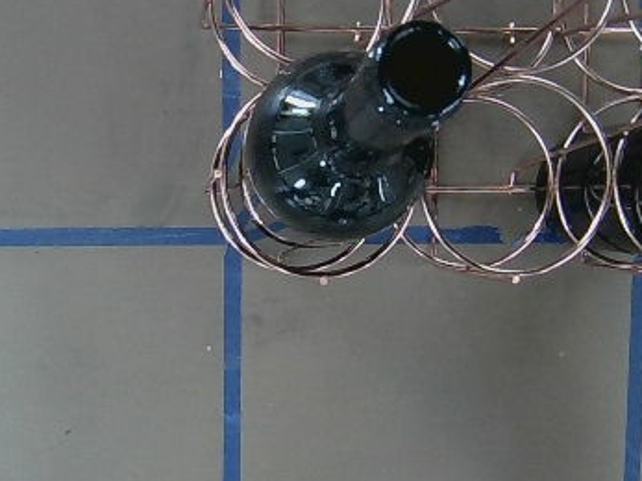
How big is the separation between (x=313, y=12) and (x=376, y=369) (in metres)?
0.201

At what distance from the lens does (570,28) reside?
50.2 centimetres

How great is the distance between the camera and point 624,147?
1.293ft

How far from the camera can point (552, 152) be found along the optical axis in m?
0.457

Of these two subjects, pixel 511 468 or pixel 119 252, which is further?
pixel 511 468

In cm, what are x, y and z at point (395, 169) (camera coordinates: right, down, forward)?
(2.5, -2.5, 30.6)

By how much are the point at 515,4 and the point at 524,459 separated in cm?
25.9

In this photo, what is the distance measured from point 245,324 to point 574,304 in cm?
19.0

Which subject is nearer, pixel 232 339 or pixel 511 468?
pixel 232 339

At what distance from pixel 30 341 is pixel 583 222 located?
296mm

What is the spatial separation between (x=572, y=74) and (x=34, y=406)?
0.354 m

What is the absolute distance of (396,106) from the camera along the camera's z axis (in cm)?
22.8

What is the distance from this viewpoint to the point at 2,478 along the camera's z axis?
0.453 m

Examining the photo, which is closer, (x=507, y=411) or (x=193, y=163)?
(x=193, y=163)

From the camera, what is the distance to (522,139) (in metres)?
0.500

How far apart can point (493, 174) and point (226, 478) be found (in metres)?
0.228

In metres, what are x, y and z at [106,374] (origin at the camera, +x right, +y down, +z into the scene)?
(-0.119, 0.074, 0.462)

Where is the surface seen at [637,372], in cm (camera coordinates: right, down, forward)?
(18.3, 7.8, 51.7)

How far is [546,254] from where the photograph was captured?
503mm

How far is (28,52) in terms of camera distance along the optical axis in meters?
0.452

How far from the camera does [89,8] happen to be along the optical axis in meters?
0.457
